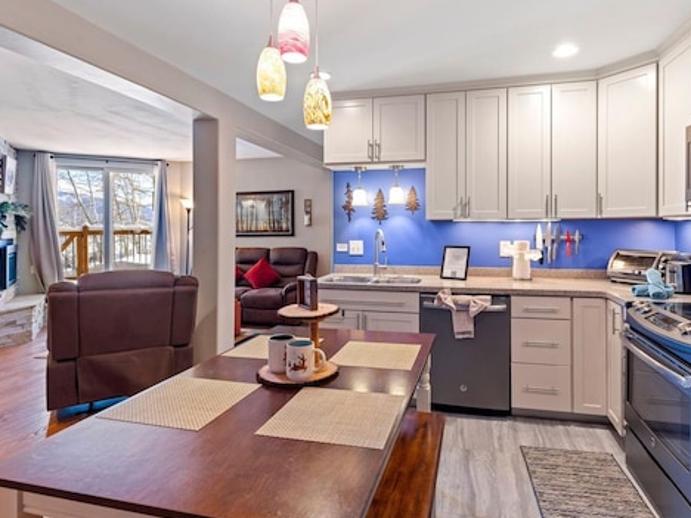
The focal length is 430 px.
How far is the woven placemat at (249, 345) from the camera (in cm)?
176.5
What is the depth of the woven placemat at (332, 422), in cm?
111.1
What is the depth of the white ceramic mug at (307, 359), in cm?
136.3
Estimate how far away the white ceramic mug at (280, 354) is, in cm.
143.8
